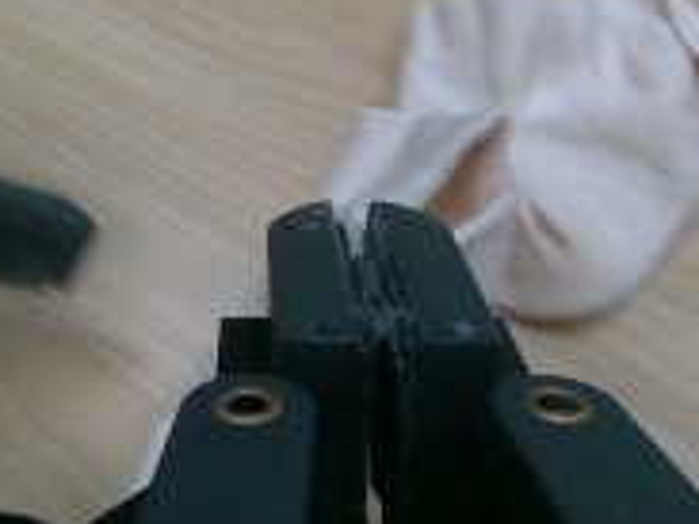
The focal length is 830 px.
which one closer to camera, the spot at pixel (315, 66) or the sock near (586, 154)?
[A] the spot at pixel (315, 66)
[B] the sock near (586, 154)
[B]
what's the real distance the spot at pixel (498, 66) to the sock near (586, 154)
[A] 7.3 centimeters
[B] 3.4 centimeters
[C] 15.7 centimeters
[B]
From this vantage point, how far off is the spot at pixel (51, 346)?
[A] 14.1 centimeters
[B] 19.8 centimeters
[B]
